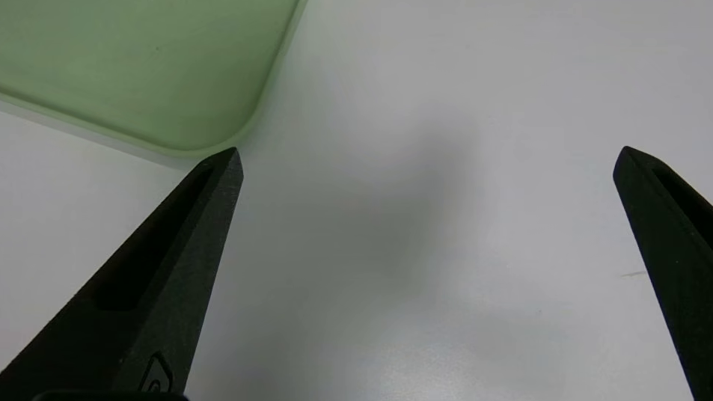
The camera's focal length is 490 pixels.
<question>does the point at (310, 155) exceed 100 millimetres in distance from the camera</question>
<answer>yes</answer>
<question>depth of the point at (110, 172)
In mm, please. Number only.</question>
<answer>227</answer>
<question>Tell me the distance between the camera and the point at (560, 3). In mm, please. Number only.</question>
<answer>257</answer>
<question>What depth would a depth sensor at the camera report for the point at (621, 308) (mm)? Number only.</question>
<answer>231</answer>
<question>Looking at this photo, what's the depth of the point at (396, 221) (mm)? Number only.</question>
<answer>231</answer>
